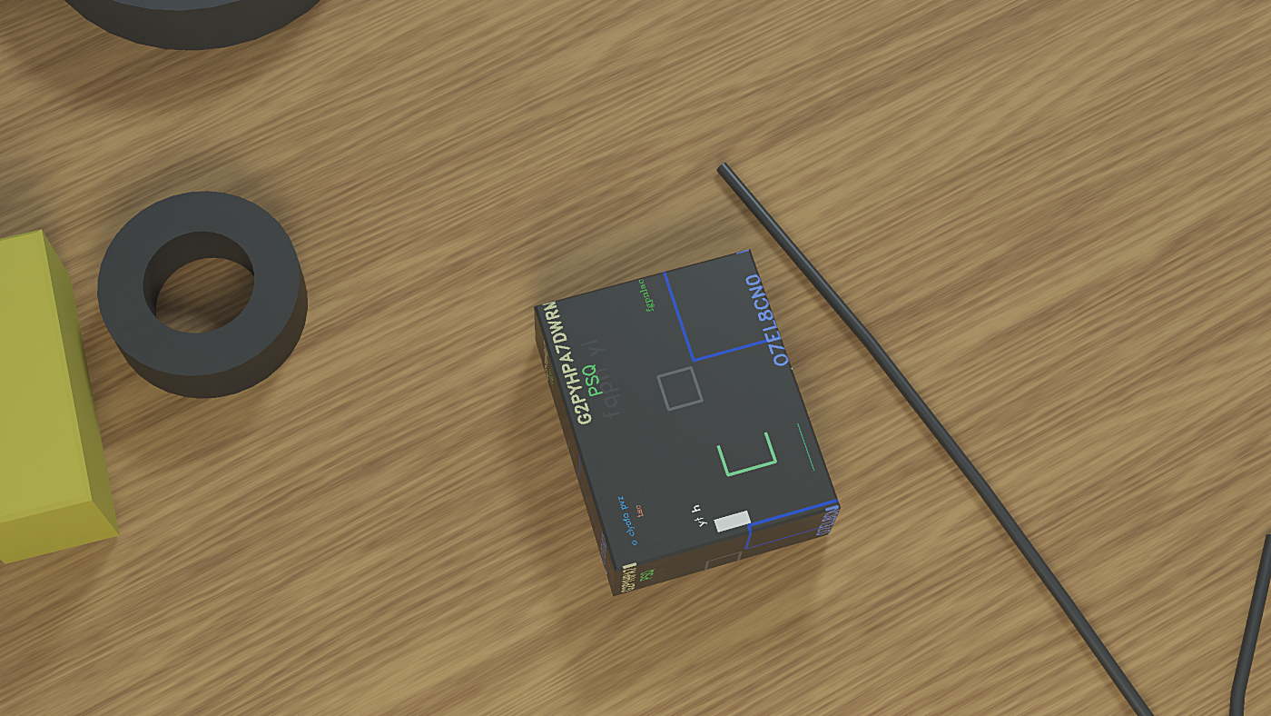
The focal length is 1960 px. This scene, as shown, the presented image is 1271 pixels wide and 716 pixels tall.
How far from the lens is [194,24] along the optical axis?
1.971ft

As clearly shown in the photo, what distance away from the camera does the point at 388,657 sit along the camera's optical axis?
0.548m

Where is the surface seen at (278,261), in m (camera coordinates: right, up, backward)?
(-0.104, 0.028, -0.570)

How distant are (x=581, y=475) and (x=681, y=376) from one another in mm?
40

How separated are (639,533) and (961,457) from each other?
0.336 feet

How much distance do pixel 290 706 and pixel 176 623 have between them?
4.1 centimetres

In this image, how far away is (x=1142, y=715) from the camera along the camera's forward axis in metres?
0.546

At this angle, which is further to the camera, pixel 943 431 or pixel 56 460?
pixel 943 431

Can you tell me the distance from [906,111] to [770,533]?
0.153m

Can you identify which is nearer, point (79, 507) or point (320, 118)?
point (79, 507)

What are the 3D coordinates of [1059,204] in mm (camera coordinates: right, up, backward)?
(131, 47, -605)

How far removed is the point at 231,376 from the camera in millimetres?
562

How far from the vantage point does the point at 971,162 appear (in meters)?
0.610

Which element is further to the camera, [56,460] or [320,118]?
[320,118]

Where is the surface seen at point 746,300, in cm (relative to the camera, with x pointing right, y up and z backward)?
(3.2, 1.6, -56.0)

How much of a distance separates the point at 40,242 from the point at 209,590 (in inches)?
4.28

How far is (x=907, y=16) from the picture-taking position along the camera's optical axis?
62.8 centimetres

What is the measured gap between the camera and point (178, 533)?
559mm

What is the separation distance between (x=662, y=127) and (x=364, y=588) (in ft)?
0.559

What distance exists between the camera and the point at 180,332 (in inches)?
22.08

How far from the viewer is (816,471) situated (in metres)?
0.542
